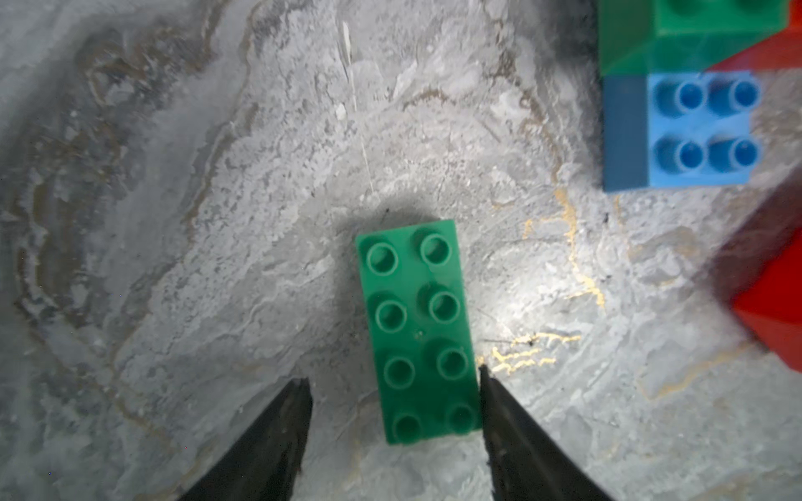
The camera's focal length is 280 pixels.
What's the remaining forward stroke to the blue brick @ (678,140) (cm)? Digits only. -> 3
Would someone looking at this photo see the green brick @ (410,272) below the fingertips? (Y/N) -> N
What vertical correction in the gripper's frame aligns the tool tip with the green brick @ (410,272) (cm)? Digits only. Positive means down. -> -4
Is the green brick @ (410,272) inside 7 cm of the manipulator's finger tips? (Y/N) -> Y
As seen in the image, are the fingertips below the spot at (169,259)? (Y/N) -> Y
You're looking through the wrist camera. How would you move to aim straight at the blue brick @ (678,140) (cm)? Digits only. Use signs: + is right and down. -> (+9, -7)
